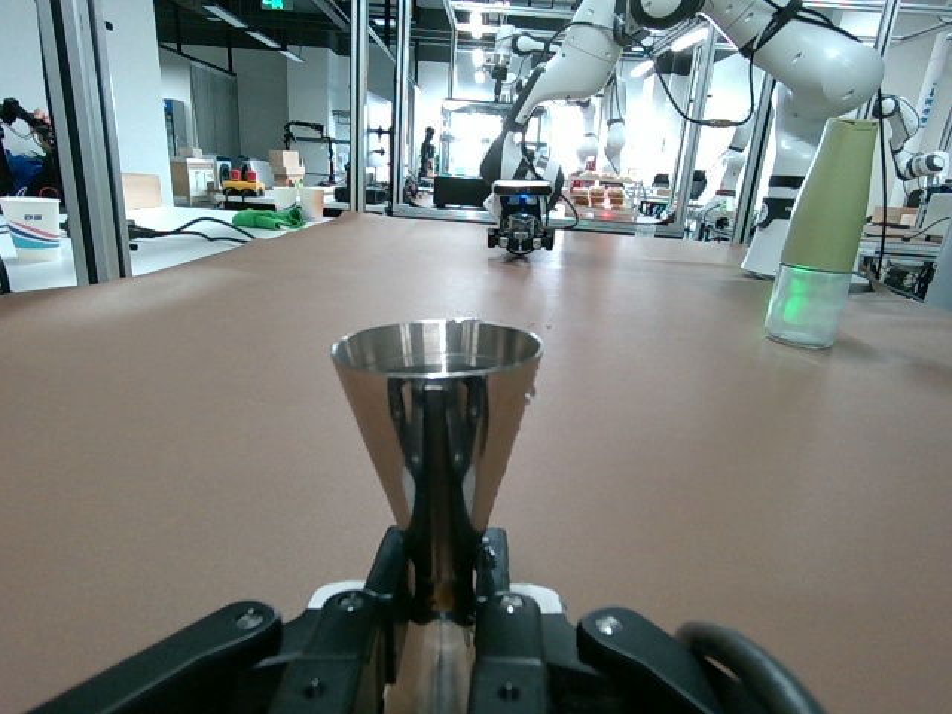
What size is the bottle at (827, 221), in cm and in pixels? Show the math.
Actual span ≈ 23.1 cm
Edge pixels: (796, 345), (853, 119)
Apparent span = √((853 − 796)² + (345 − 119)²) = 233 px
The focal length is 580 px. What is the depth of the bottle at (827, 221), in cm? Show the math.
Depth = focal length × actual span ÷ apparent span = 580 × 23.1 ÷ 233 = 57.5 cm
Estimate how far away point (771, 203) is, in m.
1.06
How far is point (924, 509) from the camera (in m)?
0.31
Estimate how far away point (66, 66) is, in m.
0.56
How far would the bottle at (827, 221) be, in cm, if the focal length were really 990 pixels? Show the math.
Depth = focal length × actual span ÷ apparent span = 990 × 23.1 ÷ 233 = 98.2 cm
